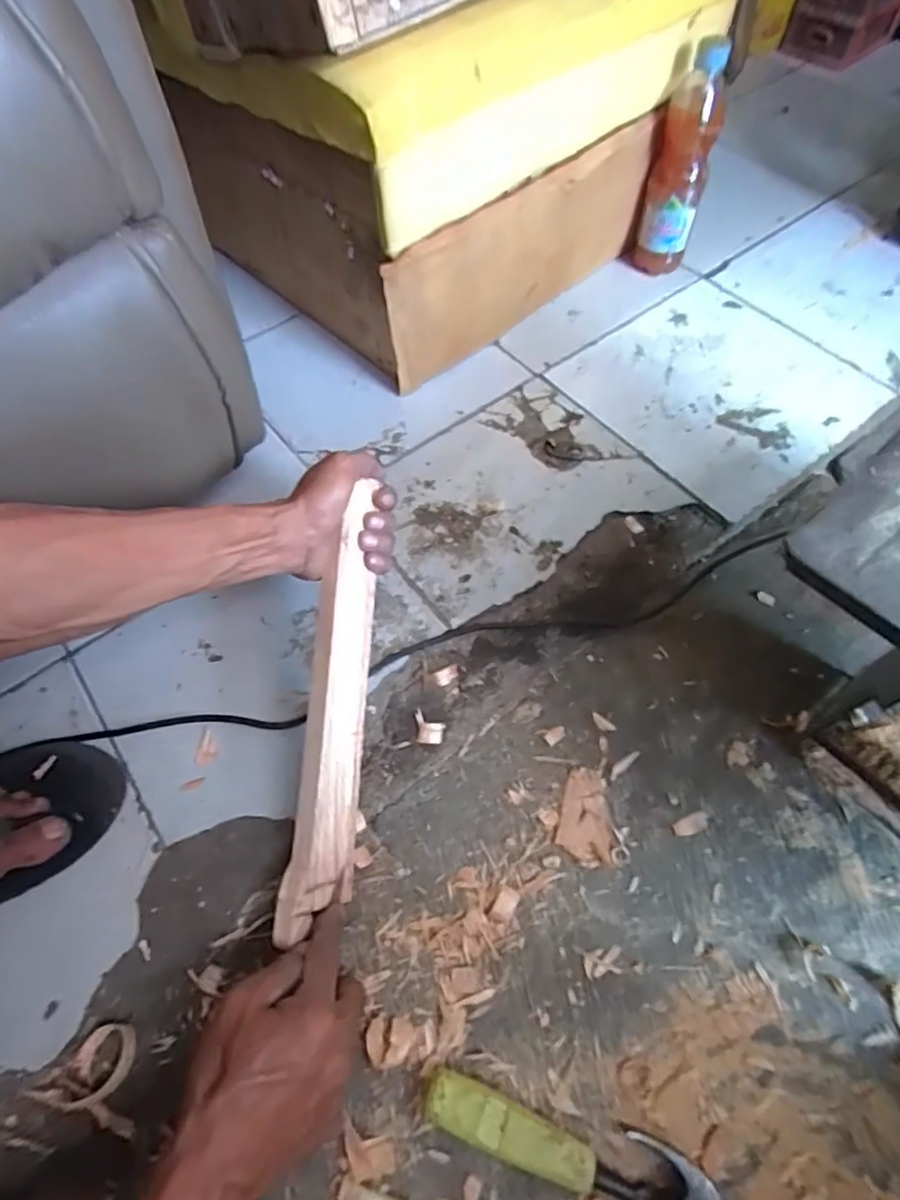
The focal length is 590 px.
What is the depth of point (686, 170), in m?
0.684
